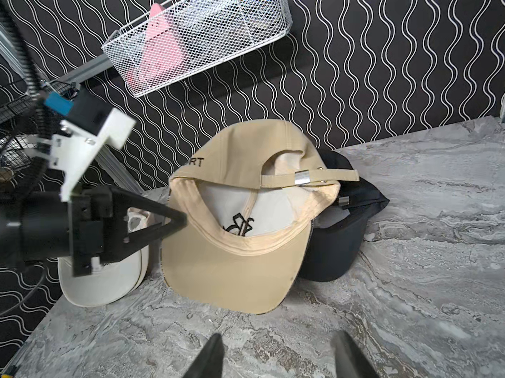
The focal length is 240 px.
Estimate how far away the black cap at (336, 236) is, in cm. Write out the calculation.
Real span ≈ 20.8 cm
Opposite edges: (311, 279), (369, 182)
Apparent span = √((369 − 311)² + (279 − 182)²) = 113 px
Depth = focal length × real span / apparent span = 240 × 20.8 / 113 = 44.2 cm
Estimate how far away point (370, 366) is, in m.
0.075
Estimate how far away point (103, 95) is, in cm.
75.2
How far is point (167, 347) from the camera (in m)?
0.438
